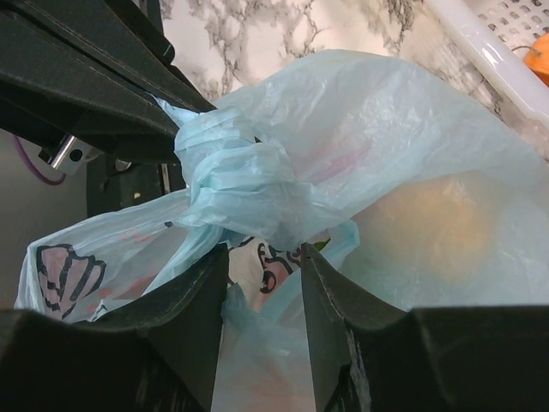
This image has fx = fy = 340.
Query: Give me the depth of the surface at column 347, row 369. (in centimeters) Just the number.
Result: 5.5
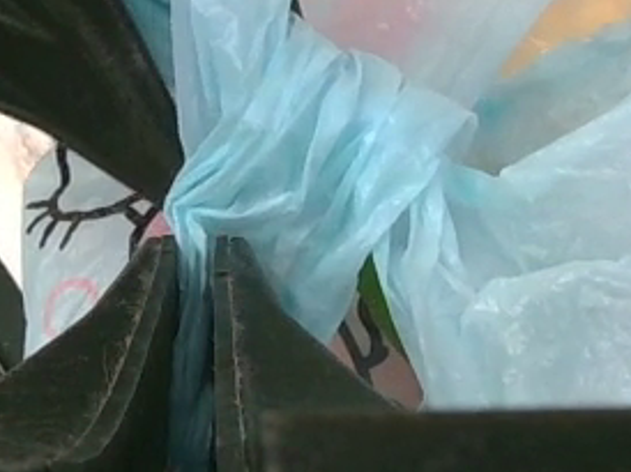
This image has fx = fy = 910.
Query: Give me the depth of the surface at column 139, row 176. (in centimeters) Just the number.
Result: 14.8
